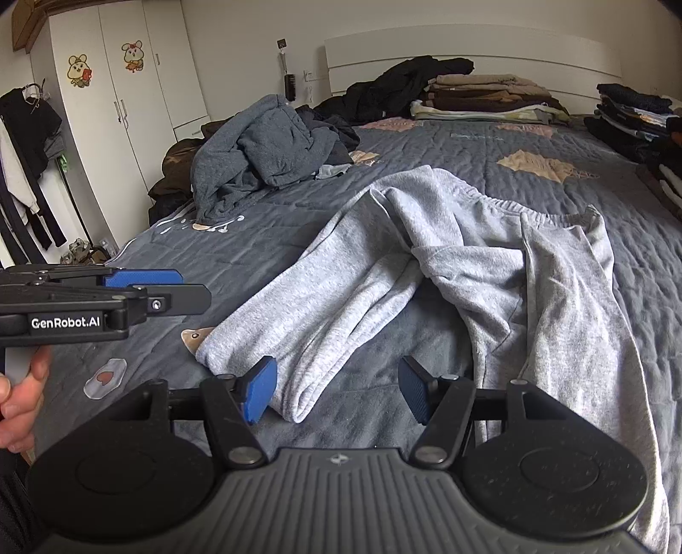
distance camera to the surface at [259, 386]: 11.4cm
farther object (the surface at [482, 256] | the surface at [513, 91]): the surface at [513, 91]
the surface at [271, 148] z distance from camera: 61.1cm
measured depth of the surface at [439, 90]: 110.5cm
